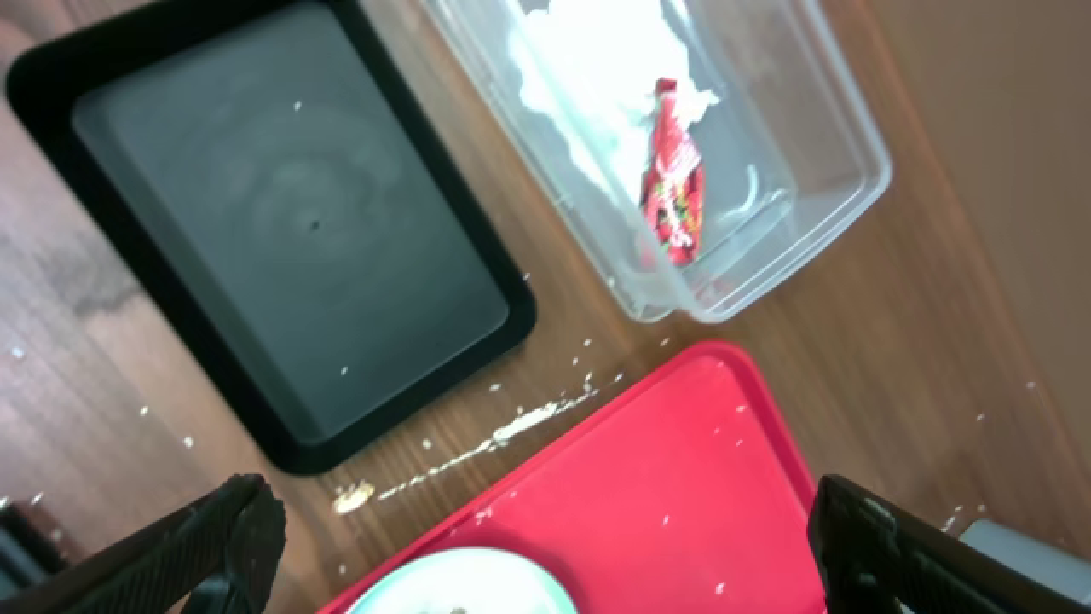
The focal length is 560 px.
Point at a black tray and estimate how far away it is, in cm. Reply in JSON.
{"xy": [222, 116], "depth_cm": 34.3}
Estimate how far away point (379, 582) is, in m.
0.362
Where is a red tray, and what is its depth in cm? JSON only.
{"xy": [653, 509], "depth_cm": 43.1}
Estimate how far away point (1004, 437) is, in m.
0.554
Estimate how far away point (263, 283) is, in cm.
34.9
